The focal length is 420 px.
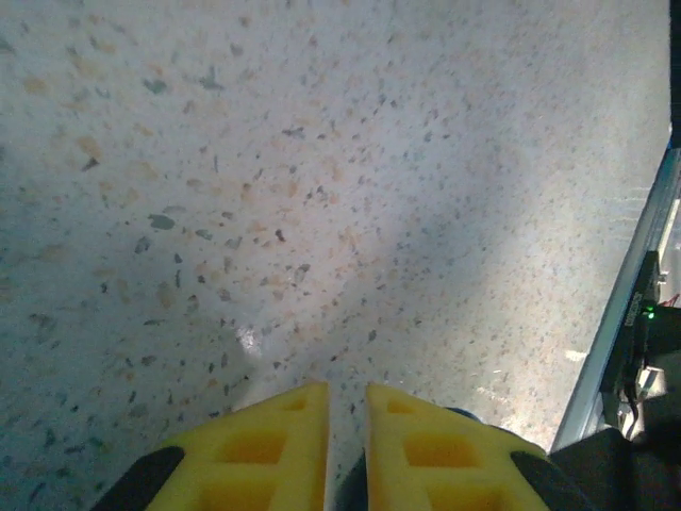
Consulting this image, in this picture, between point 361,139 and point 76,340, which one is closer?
point 76,340

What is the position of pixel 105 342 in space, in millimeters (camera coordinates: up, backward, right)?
(-16, -77, -44)

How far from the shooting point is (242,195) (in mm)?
95

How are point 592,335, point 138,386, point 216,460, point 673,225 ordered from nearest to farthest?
1. point 216,460
2. point 138,386
3. point 592,335
4. point 673,225

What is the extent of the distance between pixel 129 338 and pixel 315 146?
0.209ft

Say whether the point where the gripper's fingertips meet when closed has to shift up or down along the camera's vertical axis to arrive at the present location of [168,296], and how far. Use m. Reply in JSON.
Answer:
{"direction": "up", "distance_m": 0.026}

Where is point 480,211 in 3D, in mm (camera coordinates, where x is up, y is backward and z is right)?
(19, -176, 60)

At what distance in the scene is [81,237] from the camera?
2.87 inches

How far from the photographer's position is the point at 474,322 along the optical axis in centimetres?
17.8

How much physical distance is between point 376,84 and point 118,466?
0.381 ft

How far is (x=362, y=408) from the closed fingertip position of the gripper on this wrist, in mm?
40

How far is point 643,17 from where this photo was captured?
14.24 inches

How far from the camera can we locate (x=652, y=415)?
0.127 m

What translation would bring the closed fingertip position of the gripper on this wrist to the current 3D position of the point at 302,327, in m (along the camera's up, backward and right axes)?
(0.015, -0.018, -0.011)

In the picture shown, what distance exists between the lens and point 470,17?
16.0cm

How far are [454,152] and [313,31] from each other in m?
0.075

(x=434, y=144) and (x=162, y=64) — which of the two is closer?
(x=162, y=64)

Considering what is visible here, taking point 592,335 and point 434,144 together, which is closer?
point 434,144

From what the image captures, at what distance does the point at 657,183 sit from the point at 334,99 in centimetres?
51.0

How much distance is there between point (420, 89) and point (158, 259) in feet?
0.338

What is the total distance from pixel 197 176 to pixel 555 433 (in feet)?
0.941

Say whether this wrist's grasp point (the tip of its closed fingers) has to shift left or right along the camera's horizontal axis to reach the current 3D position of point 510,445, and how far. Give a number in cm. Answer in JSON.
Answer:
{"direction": "right", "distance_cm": 2.5}

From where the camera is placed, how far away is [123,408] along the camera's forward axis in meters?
0.080

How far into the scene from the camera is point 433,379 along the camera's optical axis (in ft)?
0.522

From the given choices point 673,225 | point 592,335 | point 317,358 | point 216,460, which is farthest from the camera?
point 673,225

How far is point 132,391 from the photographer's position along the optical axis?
0.081 m

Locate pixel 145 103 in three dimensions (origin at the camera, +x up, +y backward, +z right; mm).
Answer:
(29, -79, -37)
